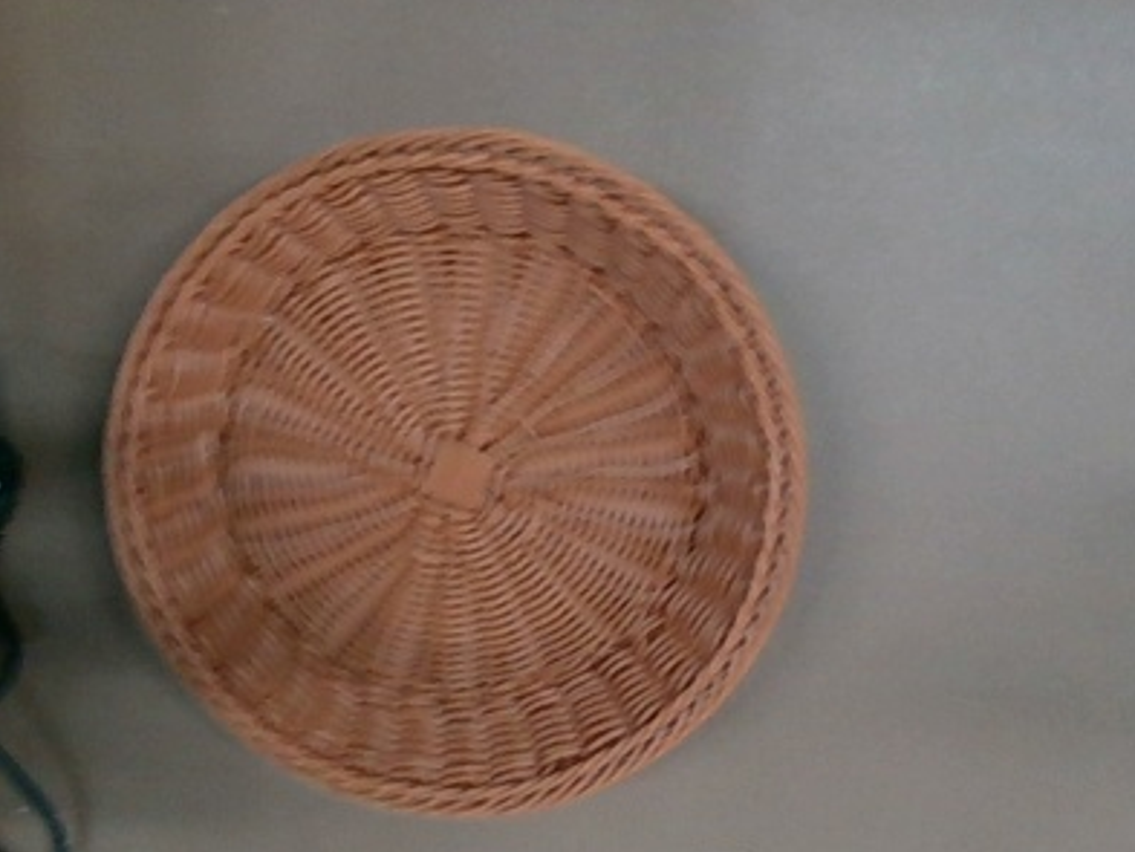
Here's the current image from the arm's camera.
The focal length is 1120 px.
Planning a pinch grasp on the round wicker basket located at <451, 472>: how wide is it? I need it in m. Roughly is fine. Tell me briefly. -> 0.29 meters
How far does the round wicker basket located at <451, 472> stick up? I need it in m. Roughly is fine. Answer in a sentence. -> It stands 0.06 meters high.
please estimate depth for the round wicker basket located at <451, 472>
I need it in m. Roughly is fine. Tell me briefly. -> Depth: 0.50 meters.
